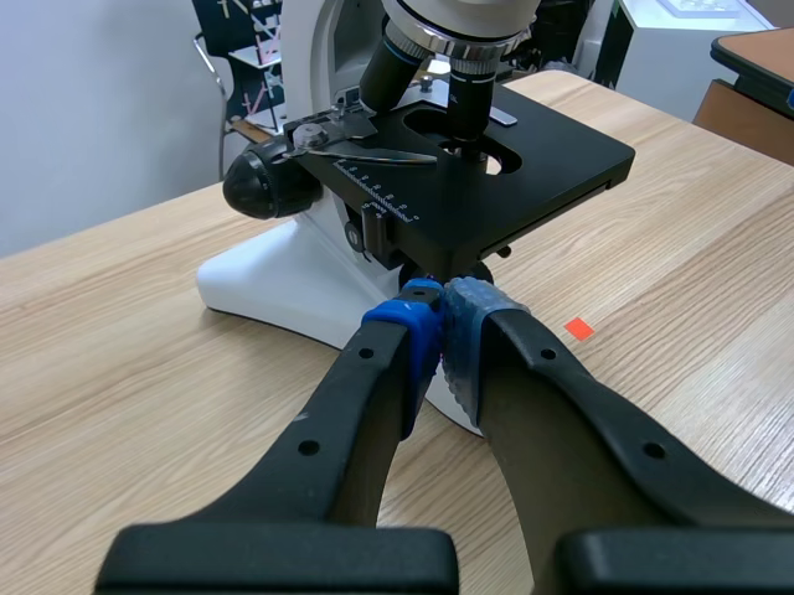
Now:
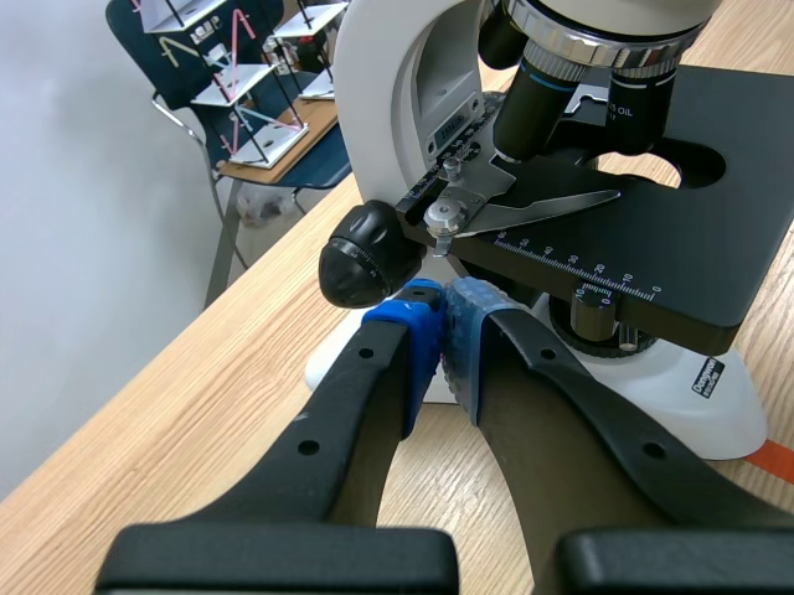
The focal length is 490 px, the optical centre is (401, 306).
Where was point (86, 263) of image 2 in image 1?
[75, 158]
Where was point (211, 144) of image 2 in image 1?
[234, 98]
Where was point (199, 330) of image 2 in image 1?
[134, 221]
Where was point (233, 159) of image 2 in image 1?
[249, 118]
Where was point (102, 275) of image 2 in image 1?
[85, 175]
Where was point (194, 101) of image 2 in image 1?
[231, 53]
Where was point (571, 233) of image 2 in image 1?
[387, 172]
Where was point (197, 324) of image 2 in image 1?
[135, 216]
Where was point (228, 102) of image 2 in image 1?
[260, 65]
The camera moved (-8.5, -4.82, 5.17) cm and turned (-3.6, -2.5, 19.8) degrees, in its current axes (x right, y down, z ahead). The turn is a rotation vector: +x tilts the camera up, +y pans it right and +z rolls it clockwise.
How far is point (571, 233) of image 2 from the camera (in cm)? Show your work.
Match in image 1: (387, 172)
Lens distortion: small
With the camera's turn undone = (387, 172) rotated by (3.6, 2.5, -19.8) degrees = (357, 149)
Parallax in x = 357 - 571 = -214 px
Pixels from centre = 357 - 401 = -44 px
Depth = (focal length × move right - pixels from centre × move ahead) / parallax = (490 × (-8.5) - (-44) × 5.17) / (-214) = (-4165 - (-227.48)) / (-214) = -3937.52 / (-214) = 18.4 cm
